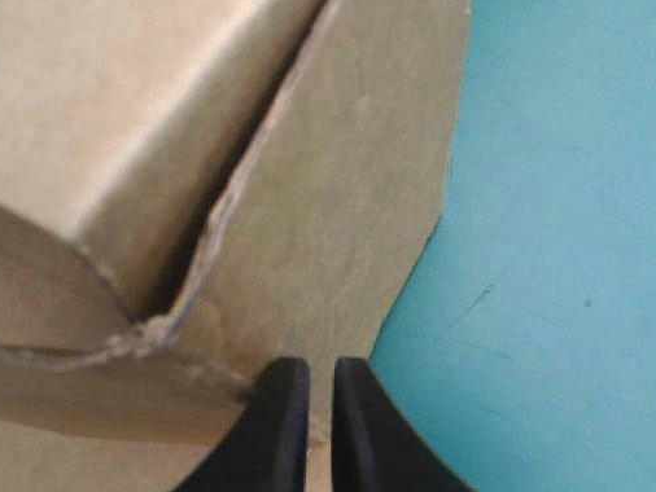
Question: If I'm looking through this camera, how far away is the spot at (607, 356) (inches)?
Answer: 9.7 in

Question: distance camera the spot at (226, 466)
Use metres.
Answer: 0.081 m

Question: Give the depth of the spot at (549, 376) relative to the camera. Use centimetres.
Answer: 24.8 cm

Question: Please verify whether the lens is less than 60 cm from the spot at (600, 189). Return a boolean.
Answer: true

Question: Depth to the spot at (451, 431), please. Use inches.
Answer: 9.8 in

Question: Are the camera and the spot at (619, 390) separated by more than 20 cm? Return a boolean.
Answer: true

